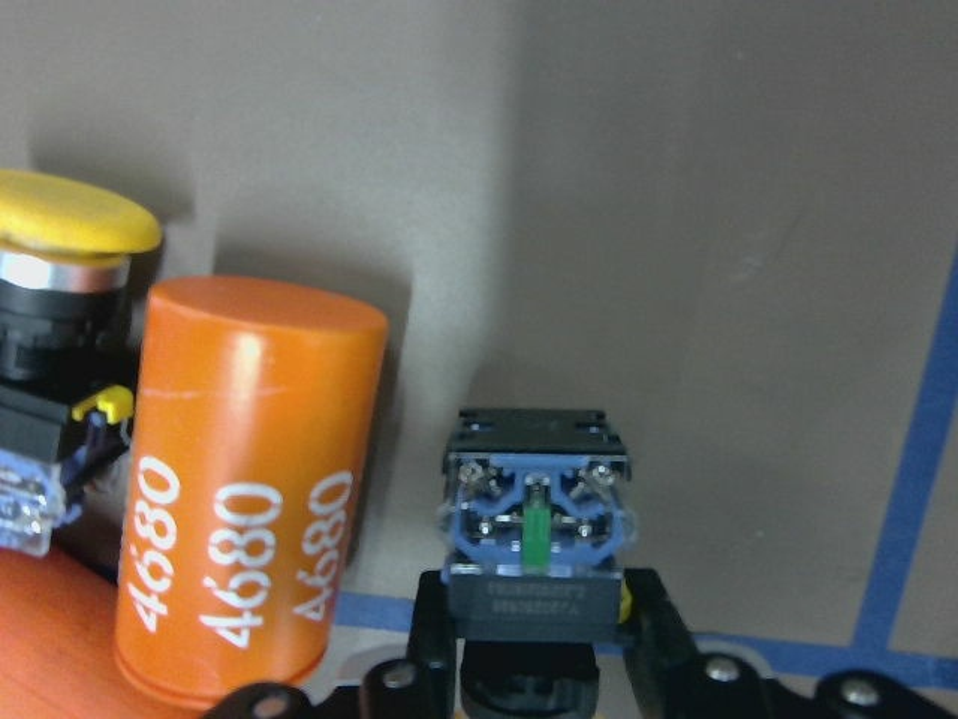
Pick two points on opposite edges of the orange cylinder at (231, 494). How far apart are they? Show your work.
True span ≈ 4.4 cm
Edge pixels: (127, 482), (353, 510)
Span in pixels = √((353 - 127)² + (510 - 482)²) = 228 px
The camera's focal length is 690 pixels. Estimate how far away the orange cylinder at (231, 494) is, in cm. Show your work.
Depth = focal length × true span / span in pixels = 690 × 4.4 / 228 = 13.3 cm
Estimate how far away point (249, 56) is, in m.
0.153
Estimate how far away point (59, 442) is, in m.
0.141
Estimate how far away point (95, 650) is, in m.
0.148
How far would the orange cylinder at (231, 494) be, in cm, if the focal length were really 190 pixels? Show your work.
Depth = focal length × true span / span in pixels = 190 × 4.4 / 228 = 3.7 cm
